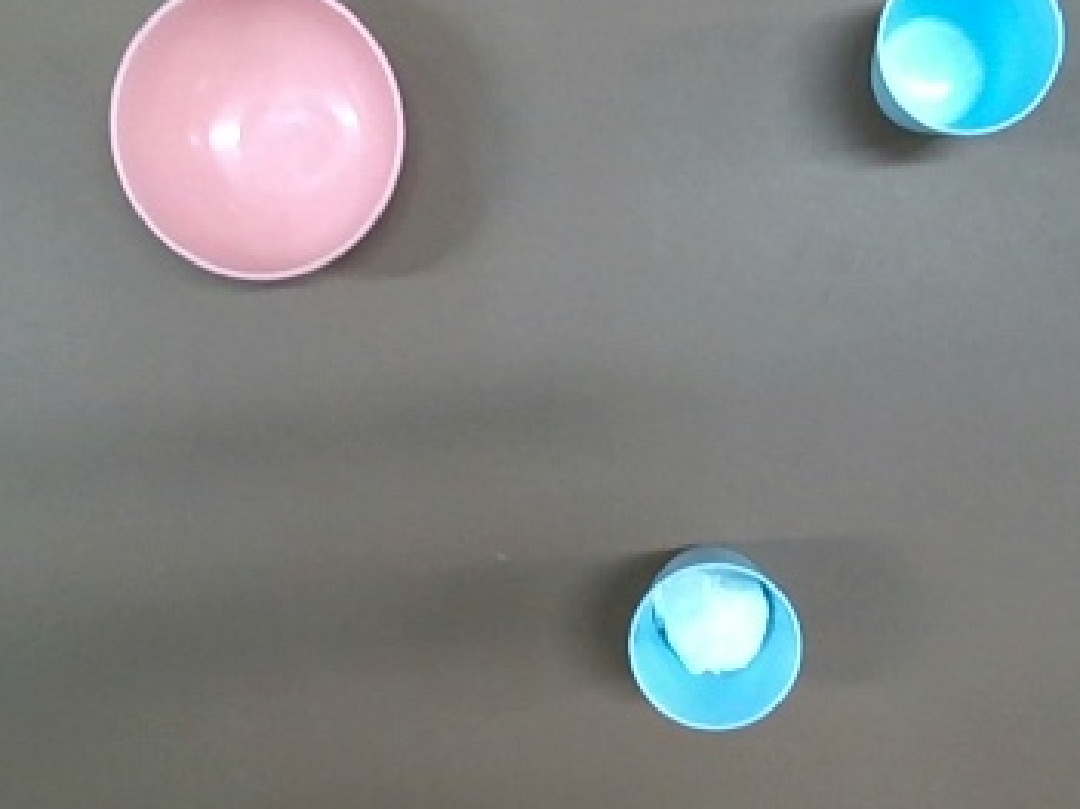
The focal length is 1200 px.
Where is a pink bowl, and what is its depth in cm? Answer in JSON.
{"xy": [253, 112], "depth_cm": 57.1}
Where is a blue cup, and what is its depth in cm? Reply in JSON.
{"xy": [973, 23], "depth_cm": 54.9}
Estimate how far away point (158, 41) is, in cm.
54.0
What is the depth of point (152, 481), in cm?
61.1
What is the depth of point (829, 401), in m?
0.593
